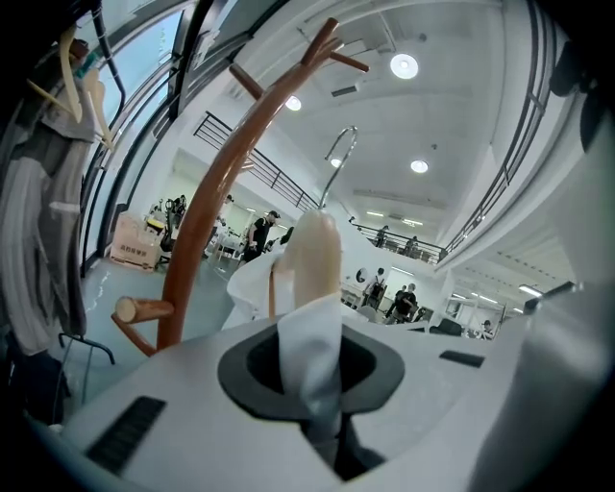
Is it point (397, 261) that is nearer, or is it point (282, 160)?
point (282, 160)

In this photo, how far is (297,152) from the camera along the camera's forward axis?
17.172 ft

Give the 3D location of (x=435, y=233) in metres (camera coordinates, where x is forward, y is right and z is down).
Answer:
(6.458, 7.165, -0.536)

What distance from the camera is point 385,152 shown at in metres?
4.491

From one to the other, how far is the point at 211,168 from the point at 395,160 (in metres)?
6.533

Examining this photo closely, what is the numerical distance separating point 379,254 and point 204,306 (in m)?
5.773

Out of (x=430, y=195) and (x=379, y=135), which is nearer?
(x=379, y=135)

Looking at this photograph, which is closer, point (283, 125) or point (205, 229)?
point (205, 229)

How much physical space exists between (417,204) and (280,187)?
665.8 cm

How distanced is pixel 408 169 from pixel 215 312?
719.9 cm

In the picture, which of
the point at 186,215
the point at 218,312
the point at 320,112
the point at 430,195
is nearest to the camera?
the point at 186,215

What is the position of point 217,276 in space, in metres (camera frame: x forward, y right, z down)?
(2.862, -1.938, 0.717)

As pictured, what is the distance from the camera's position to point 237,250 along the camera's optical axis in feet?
14.208

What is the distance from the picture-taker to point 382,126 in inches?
139.49

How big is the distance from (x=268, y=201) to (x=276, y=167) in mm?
1255

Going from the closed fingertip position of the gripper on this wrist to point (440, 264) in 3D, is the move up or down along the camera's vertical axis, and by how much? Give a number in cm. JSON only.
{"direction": "down", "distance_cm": 73.4}

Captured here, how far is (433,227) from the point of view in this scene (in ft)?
21.511

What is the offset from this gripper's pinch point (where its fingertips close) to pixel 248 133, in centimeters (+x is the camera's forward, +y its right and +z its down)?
(2.8, -7.5, -18.2)

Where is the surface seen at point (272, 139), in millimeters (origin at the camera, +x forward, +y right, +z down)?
(4319, -1159, -3586)

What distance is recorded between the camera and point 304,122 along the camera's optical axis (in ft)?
14.840

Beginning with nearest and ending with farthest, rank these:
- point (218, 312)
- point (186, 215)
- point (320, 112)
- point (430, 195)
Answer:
point (186, 215), point (218, 312), point (320, 112), point (430, 195)

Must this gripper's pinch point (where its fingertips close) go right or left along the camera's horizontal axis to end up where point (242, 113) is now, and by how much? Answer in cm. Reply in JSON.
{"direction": "left", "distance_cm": 193.0}

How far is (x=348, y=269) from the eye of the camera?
18.375 feet

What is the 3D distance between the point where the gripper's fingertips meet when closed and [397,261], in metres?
7.340

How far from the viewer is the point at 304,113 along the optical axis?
412.5cm

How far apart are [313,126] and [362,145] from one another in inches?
78.25

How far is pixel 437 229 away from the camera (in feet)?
21.042
